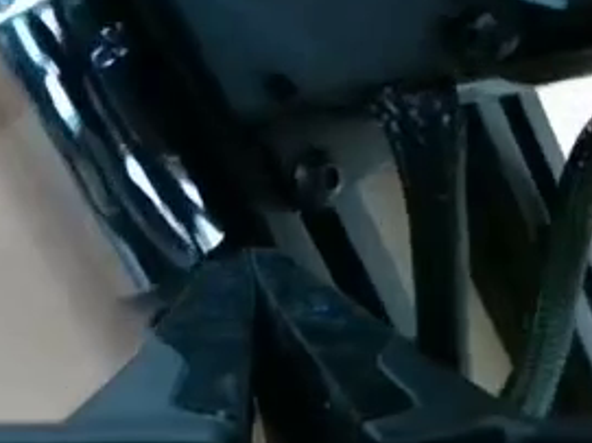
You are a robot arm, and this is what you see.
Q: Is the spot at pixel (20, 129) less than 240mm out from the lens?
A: Yes
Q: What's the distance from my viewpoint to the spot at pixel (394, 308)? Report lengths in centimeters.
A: About 12.4cm
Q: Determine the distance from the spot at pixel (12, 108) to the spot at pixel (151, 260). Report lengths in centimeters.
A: About 3.2cm
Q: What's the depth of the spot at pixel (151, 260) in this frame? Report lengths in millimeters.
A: About 107mm
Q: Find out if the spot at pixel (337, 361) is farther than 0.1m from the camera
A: No
